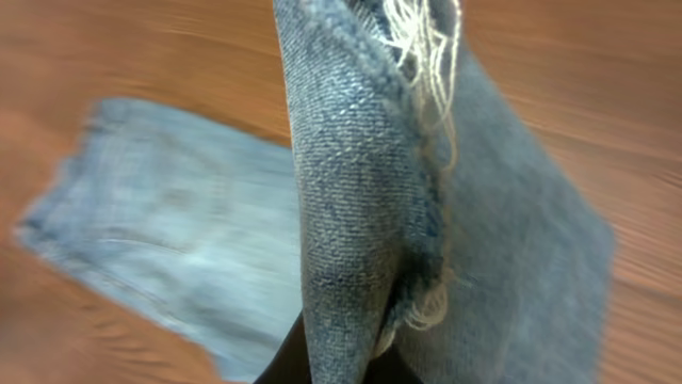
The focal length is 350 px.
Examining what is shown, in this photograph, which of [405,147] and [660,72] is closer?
[405,147]

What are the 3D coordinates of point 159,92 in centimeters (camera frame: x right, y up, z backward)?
(-24.1, 13.3, -46.4)

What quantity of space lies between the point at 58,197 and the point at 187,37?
0.290 meters

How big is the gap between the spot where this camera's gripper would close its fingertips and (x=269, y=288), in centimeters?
28.9

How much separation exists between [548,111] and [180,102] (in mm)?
422

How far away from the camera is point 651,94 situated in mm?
292

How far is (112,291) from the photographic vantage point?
0.427 m

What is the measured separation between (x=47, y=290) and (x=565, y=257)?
2.024 ft

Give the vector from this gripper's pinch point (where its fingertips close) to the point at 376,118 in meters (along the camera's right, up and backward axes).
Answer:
(0.011, 0.055, -0.001)

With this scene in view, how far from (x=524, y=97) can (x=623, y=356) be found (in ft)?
0.751

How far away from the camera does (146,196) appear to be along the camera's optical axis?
437 millimetres

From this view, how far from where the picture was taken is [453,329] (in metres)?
0.303

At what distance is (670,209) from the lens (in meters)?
0.275

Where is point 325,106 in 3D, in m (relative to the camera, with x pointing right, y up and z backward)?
(-0.004, 0.024, -0.100)

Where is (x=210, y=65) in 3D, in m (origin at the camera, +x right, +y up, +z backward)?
(-0.165, 0.162, -0.445)

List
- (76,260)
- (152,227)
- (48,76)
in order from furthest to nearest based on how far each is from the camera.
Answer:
(48,76) → (76,260) → (152,227)

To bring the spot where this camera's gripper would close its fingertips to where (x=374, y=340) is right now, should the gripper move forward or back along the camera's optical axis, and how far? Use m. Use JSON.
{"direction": "back", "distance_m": 0.027}

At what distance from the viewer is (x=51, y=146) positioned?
1.670 feet

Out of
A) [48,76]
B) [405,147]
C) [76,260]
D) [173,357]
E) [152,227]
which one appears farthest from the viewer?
[48,76]

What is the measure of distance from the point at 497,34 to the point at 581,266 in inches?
9.07

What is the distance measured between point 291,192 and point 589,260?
283mm

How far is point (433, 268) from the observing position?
101mm

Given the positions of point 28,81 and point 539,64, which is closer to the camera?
point 539,64

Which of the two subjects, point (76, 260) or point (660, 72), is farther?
point (76, 260)

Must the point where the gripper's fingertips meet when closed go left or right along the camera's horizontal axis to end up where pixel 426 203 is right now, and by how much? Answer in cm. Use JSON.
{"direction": "right", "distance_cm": 2.6}

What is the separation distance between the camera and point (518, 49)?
13.08 inches

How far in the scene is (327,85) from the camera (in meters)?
0.099
